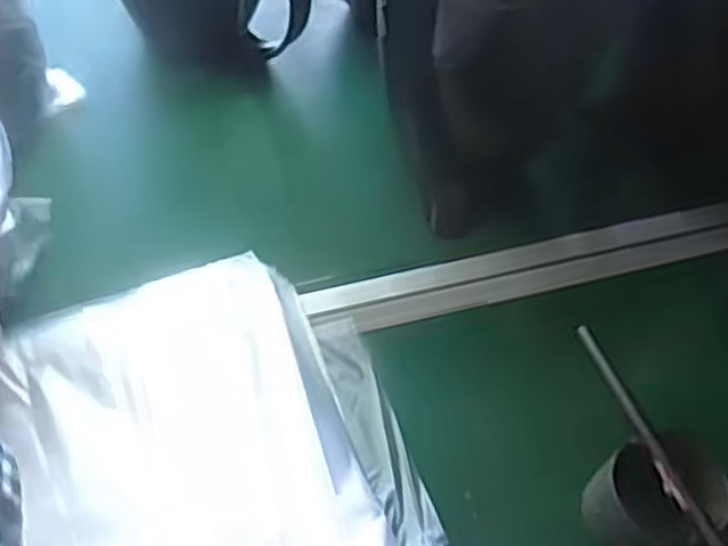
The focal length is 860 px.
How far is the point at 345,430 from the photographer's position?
23.07 inches

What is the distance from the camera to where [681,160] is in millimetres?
746

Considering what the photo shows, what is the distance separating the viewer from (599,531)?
566 millimetres

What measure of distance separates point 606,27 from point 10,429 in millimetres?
487

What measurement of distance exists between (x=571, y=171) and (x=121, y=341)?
1.272ft

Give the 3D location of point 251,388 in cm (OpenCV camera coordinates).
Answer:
(-8.0, 8.1, 58.4)

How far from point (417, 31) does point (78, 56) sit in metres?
0.355

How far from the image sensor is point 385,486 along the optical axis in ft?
1.870

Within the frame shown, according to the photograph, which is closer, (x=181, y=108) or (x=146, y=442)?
(x=146, y=442)

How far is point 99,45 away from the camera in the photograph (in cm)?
79.8

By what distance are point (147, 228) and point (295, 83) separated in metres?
0.214

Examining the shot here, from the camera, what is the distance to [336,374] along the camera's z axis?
616mm

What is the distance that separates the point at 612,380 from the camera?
0.566 m

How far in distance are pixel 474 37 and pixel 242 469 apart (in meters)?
0.322

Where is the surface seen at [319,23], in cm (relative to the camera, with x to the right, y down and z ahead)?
(-4.7, -23.5, 85.5)

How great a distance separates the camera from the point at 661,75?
0.728m

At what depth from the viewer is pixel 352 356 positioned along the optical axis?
628 mm

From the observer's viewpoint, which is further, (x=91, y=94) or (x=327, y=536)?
(x=91, y=94)

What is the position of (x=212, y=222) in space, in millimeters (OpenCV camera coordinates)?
(-133, -41, 740)

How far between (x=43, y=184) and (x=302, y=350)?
1.046 ft
